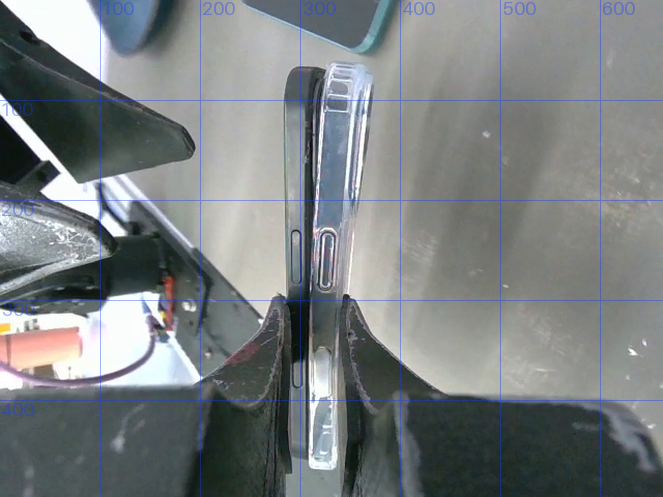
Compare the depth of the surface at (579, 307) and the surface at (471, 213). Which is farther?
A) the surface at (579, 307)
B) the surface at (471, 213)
B
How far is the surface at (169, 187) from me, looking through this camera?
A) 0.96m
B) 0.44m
B
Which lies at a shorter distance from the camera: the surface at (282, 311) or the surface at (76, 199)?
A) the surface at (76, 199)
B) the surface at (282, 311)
B
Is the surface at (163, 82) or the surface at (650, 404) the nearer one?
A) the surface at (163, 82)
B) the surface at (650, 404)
B
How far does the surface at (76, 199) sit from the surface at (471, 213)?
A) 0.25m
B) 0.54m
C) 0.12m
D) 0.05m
B
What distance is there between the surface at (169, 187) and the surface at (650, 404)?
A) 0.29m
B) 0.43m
B
